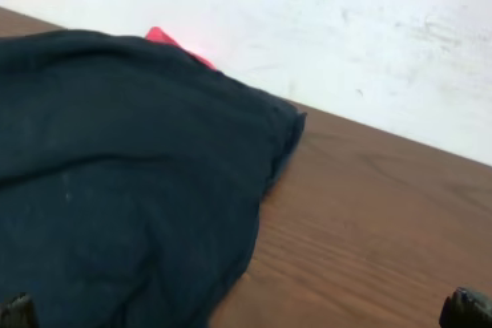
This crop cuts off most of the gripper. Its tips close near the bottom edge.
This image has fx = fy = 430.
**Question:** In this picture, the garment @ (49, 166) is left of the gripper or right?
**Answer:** left

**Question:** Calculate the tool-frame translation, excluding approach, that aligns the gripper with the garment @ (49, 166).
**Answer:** left: 113 millimeters, then down: 43 millimeters

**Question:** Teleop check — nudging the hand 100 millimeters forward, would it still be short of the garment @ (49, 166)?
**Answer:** yes

